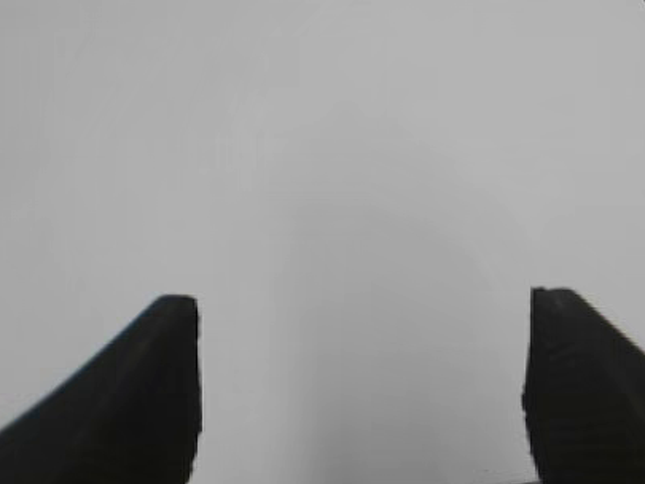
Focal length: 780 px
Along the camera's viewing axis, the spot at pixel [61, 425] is 85 millimeters out.
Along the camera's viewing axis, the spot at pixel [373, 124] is 450 millimeters out.
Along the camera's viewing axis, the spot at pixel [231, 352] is 378 millimeters out.
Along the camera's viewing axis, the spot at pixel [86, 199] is 426 millimeters out.
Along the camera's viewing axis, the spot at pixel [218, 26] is 493 millimeters out.
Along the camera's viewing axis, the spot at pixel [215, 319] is 387 millimeters out.
